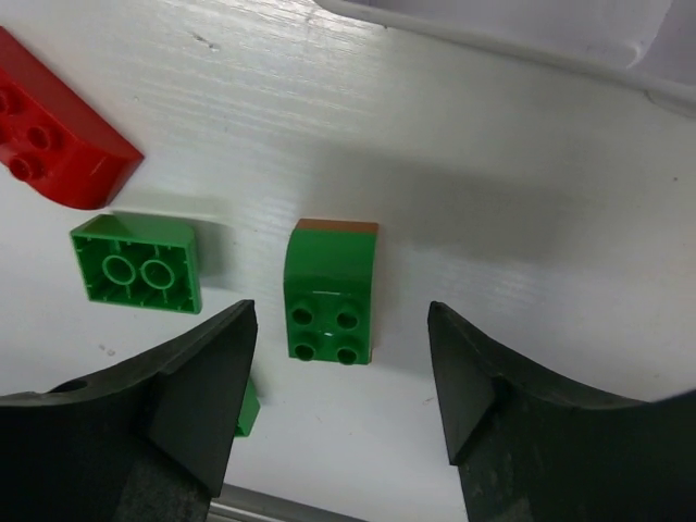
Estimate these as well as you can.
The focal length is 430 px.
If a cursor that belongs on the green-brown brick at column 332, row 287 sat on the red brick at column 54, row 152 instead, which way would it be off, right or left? left
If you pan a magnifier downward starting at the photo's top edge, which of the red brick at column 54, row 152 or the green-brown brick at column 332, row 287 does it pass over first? the red brick
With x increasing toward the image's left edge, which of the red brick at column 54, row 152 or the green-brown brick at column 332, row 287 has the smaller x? the green-brown brick
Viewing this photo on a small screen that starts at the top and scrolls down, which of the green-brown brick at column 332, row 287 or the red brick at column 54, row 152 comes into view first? the red brick
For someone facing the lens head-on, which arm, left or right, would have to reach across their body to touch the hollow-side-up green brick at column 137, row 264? left
